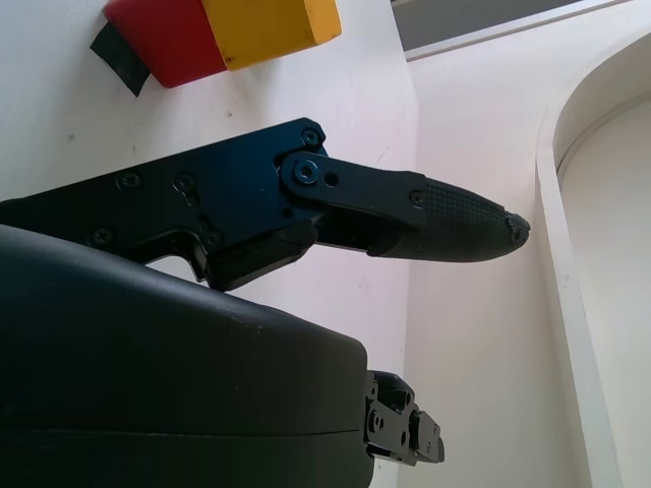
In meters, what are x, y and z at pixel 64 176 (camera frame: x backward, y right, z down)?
(-0.172, -0.117, -0.030)

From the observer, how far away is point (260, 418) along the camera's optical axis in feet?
0.222

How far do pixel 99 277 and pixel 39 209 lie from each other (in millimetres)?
28

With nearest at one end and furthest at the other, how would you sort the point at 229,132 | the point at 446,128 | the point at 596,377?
the point at 229,132
the point at 596,377
the point at 446,128

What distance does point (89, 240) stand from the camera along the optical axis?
7.2 cm

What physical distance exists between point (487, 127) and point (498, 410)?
632mm

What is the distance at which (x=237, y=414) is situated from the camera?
6.4cm

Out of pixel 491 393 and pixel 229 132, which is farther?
pixel 491 393

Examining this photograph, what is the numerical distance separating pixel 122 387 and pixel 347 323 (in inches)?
15.40

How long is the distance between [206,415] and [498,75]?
1.148m

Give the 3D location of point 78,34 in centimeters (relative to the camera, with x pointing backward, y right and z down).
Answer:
(-18.2, -11.8, -9.7)

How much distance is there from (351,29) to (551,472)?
2.186ft

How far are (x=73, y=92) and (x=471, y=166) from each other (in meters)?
0.838

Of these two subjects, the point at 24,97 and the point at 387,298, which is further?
the point at 387,298

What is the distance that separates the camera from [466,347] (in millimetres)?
684

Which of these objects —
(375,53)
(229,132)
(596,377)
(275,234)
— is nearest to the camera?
(275,234)

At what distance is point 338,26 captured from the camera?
0.214m

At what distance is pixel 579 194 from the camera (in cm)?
83.9

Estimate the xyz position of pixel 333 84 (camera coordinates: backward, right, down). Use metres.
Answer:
(-0.460, -0.001, -0.184)

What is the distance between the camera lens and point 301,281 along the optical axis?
0.359 meters

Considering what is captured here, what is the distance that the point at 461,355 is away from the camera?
2.230 feet

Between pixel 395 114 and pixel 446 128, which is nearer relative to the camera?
pixel 395 114

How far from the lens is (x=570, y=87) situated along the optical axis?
2.684ft
